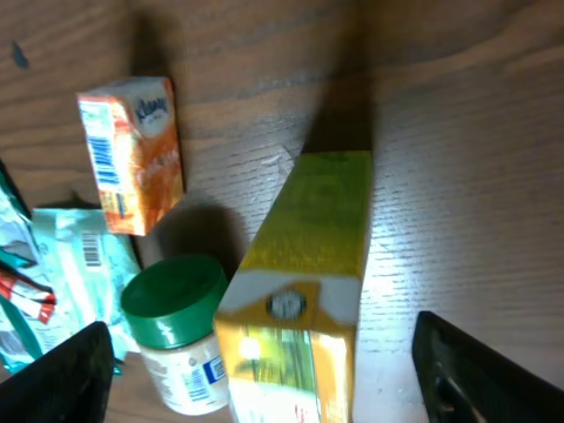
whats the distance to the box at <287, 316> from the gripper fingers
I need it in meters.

0.012 m

